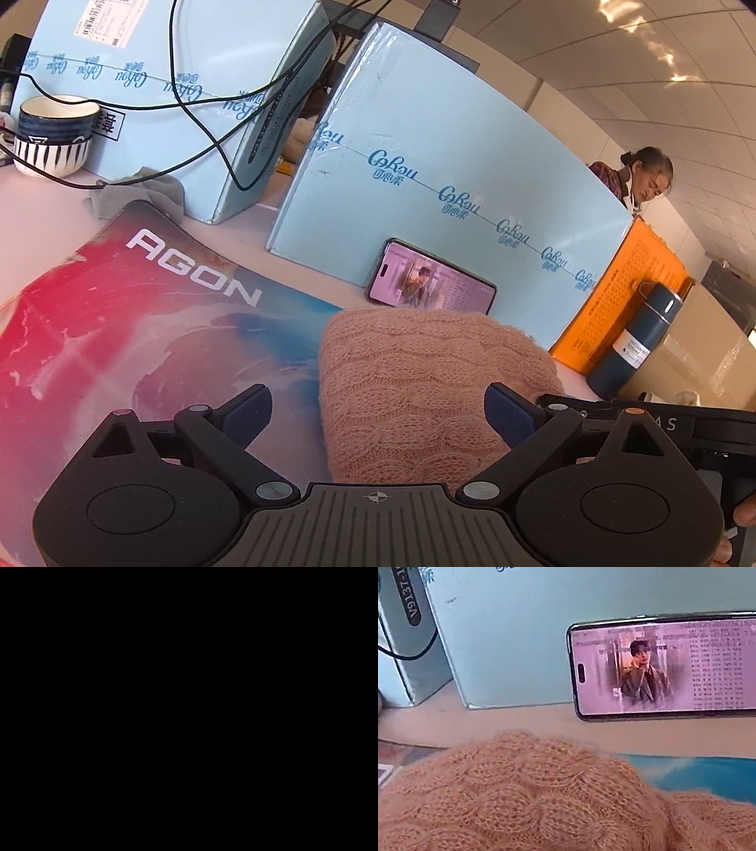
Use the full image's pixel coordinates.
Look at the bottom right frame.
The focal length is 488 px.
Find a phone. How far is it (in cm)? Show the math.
Location: (679, 665)
Edge pixels: (676, 616), (680, 717)
Span in pixels = √((680 − 676)² + (717 − 616)²) = 101 px
Real span ≈ 7.5 cm
Depth = focal length × real span / span in pixels = 488 × 7.5 / 101 = 36.2 cm
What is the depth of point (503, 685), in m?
0.411
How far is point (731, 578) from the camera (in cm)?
31.8
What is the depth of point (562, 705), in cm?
41.0
